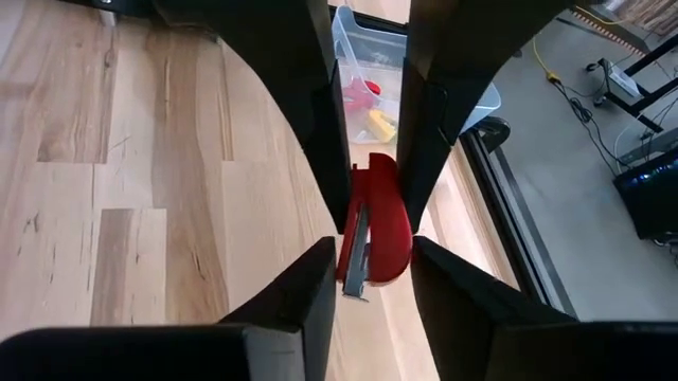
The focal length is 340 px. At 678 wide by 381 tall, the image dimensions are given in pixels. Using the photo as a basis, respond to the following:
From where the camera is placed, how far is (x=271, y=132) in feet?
1.169

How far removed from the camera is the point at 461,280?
0.241 feet

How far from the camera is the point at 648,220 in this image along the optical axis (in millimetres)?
2060

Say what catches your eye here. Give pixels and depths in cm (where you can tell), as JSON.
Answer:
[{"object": "clear bin", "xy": [366, 78]}, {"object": "stapler", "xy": [380, 216], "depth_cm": 9.8}]

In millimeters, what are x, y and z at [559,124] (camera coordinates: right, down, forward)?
(1529, -474, 2421)

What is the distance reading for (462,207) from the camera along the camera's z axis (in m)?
0.417

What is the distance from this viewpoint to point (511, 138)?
2.094 metres

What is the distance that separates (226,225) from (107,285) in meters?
0.092

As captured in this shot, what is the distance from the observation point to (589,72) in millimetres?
3042

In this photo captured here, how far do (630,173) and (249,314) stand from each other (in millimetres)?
2833

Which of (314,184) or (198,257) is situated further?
(314,184)

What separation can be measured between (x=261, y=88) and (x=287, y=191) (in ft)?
0.425

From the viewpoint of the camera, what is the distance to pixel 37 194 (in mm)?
246

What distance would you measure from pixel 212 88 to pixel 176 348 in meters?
0.361

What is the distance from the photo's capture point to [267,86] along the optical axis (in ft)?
0.265

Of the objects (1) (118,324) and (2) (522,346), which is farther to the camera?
(1) (118,324)

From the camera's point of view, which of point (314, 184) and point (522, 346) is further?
point (314, 184)

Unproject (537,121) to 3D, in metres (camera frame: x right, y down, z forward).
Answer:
(1.309, -0.474, 2.315)
